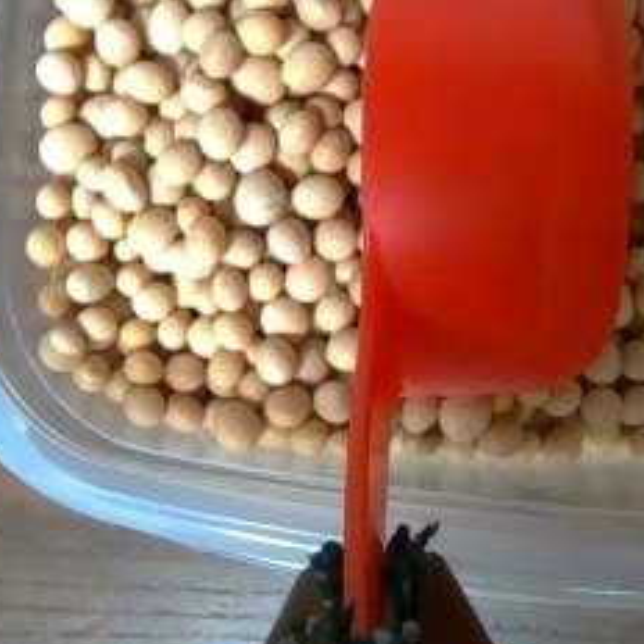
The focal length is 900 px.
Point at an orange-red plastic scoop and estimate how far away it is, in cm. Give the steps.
Location: (498, 65)
Edges: (365, 276), (620, 288)
Span in pixels = sqrt((620 - 365)**2 + (288 - 276)**2) = 255 px
Physical span ~ 3.1 cm
Depth = focal length * physical span / span in pixels = 900 * 3.1 / 255 = 10.9 cm
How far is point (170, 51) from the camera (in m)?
0.138
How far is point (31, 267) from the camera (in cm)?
14.1
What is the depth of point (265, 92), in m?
0.135
